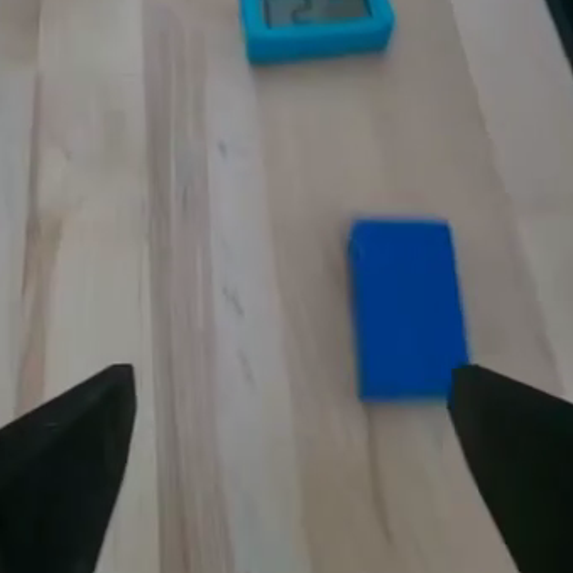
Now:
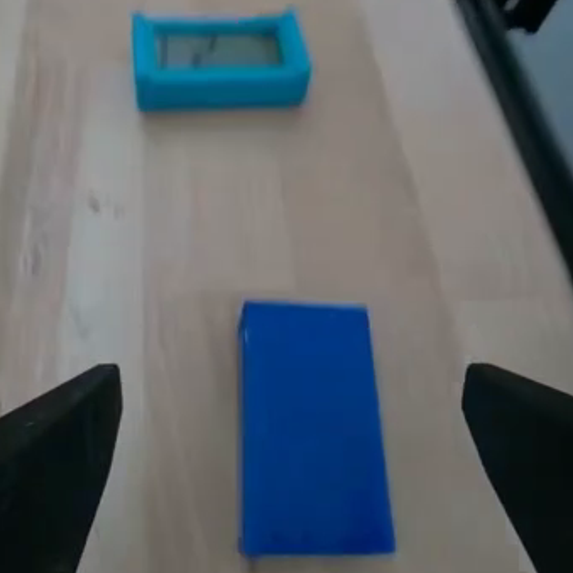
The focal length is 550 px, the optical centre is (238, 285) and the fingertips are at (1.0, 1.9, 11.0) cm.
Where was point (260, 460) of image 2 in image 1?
[371, 334]
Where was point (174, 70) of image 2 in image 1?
[277, 28]
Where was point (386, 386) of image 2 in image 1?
[464, 282]
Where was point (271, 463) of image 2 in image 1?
[379, 337]
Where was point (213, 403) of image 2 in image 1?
[330, 296]
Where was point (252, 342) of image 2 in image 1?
[359, 254]
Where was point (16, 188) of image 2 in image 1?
[160, 139]
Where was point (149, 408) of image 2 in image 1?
[282, 299]
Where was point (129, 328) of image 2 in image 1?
[260, 245]
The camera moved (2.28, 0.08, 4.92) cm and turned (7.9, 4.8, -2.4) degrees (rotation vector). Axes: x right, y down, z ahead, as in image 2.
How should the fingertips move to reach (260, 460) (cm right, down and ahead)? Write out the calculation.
In image 1: (371, 334)
Lens distortion: small
Corrected for the turn = (371, 334) rotated by (-7.9, -4.8, 2.4) degrees = (322, 415)
Parallax in x = 322 − 260 = 62 px
Pixels from centre = 322 − 238 = 84 px
Depth = (focal length × move right − pixels from centre × move ahead) / parallax = (550 × 2.28 − 84 × 4.92) / 62 = (1254 − 413.28) / 62 = 840.72 / 62 = 13.6 cm
Right of the camera = (x − centre x) × depth / focal length = (260 − 238) × 13.6 / 550 = 0.5 cm
Down from the camera = (y − centre y) × depth / focal length = (460 − 285) × 13.6 / 550 = 4.3 cm
Offset = (right, down, depth) − fingertips = (0.5, 4.3, 13.6) − (1.0, 1.9, 11.0) = (-0.5, 2.4, 2.6) cm
Between the fingers? no
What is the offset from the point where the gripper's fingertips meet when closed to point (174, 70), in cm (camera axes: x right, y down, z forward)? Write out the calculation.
In image 1: (277, 28)
Lens distortion: small
Corrected for the turn = (277, 28) rotated by (-7.9, -4.8, 2.4) degrees = (239, 117)
Parallax in x = 239 − 174 = 65 px
Pixels from centre = 239 − 238 = 1 px
Depth = (focal length × move right − pixels from centre × move ahead) / parallax = (550 × 2.28 − 1 × 4.92) / 65 = (1254 − 4.92) / 65 = 1249.08 / 65 = 19.2 cm
Right of the camera = (x − centre x) × depth / focal length = (174 − 238) × 19.2 / 550 = -2.2 cm
Down from the camera = (y − centre y) × depth / focal length = (70 − 285) × 19.2 / 550 = -7.5 cm
Offset = (right, down, depth) − fingertips = (-2.2, -7.5, 19.2) − (1.0, 1.9, 11.0) = (-3.2, -9.4, 8.2) cm
Between the fingers? no
